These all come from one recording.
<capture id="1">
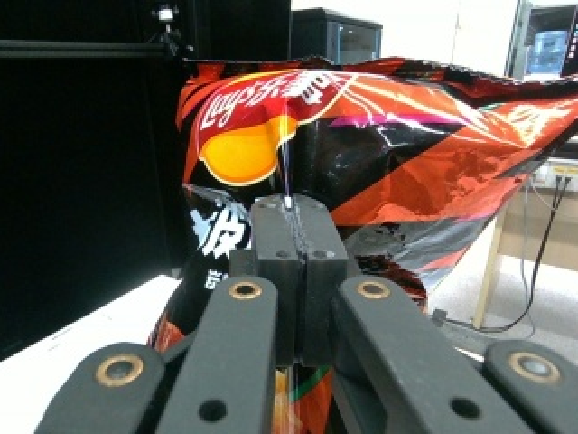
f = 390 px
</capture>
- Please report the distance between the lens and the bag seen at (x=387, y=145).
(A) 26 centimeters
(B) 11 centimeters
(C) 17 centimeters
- (B) 11 centimeters
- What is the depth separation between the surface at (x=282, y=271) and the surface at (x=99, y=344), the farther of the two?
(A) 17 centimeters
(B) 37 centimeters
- (B) 37 centimeters
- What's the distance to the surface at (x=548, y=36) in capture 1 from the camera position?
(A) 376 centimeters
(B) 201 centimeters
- (A) 376 centimeters
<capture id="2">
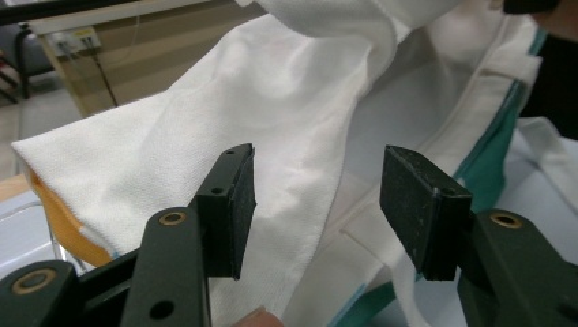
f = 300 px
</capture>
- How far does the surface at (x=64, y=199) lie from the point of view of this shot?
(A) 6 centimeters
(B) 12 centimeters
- (B) 12 centimeters
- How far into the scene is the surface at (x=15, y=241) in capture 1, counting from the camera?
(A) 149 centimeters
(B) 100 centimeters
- (B) 100 centimeters
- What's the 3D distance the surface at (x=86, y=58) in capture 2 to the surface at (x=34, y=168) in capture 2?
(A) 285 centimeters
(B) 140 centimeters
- (B) 140 centimeters
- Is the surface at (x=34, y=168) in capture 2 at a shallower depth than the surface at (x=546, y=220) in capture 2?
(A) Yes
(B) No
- (A) Yes
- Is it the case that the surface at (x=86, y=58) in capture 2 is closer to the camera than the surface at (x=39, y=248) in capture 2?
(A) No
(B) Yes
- (A) No
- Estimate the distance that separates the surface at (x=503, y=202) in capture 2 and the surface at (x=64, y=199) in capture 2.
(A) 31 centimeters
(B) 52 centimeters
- (A) 31 centimeters
